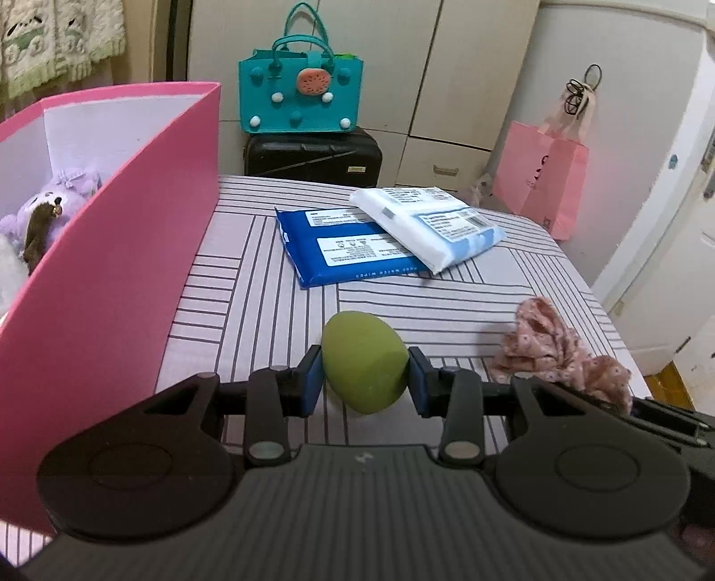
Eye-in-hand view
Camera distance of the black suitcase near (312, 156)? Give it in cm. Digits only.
77.7
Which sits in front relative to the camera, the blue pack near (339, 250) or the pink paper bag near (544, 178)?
blue pack
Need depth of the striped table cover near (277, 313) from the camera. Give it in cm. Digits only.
20.6
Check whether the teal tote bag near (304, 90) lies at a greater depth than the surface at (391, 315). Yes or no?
yes
